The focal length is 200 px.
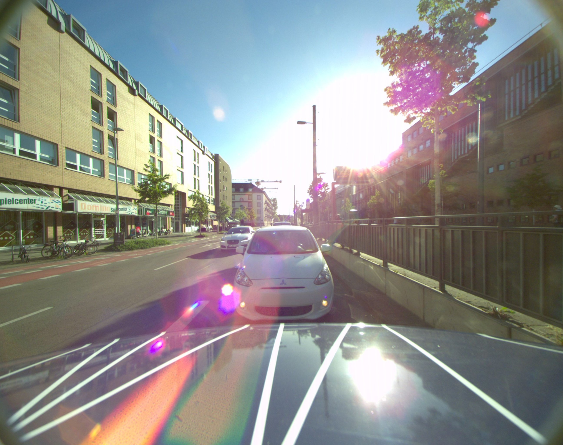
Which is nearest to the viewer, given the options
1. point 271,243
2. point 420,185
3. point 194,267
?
point 271,243

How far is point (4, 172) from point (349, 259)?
68.5 feet

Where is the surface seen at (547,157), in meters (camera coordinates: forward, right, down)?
(20.17, 27.00, -6.87)

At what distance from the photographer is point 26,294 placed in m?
5.32

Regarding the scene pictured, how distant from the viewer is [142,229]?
2565cm

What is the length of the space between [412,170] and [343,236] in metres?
46.6

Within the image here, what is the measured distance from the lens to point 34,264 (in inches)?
389

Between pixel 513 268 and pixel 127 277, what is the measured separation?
9.08 meters

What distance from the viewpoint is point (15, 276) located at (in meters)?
7.52

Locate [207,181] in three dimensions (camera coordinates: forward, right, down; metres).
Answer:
(44.92, -17.16, -9.69)

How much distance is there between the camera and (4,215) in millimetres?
13047

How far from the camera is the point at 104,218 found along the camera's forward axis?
2013cm

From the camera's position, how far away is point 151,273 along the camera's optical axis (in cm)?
725

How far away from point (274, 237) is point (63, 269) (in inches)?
410

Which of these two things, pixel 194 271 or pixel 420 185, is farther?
pixel 420 185

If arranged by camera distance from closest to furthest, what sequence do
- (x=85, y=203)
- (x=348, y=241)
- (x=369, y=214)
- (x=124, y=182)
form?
(x=348, y=241)
(x=85, y=203)
(x=124, y=182)
(x=369, y=214)

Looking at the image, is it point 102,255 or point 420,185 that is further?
point 420,185

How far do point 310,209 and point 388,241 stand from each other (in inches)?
785

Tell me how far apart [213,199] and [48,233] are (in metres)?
36.8

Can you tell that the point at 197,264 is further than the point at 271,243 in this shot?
Yes

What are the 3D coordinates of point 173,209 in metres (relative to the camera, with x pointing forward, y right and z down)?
(31.51, -17.36, -2.45)

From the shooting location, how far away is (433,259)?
2638mm

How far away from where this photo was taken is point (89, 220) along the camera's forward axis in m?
18.8
